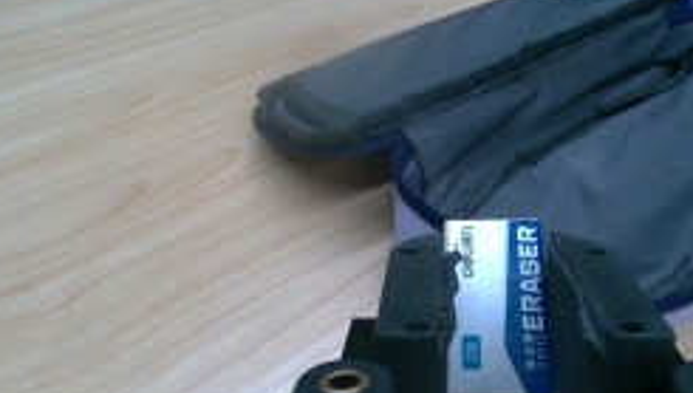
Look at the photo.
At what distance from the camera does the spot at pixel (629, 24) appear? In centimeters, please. About 27.2cm
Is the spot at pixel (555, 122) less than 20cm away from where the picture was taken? No
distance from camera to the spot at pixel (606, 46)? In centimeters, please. About 27.0cm
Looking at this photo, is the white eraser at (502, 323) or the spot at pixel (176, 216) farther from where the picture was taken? The spot at pixel (176, 216)
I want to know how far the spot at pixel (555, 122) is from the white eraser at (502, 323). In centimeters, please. About 19.7cm
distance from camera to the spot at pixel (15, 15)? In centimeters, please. About 40.0cm
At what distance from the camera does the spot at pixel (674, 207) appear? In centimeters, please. About 22.8cm
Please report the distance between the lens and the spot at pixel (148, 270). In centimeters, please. About 24.8cm
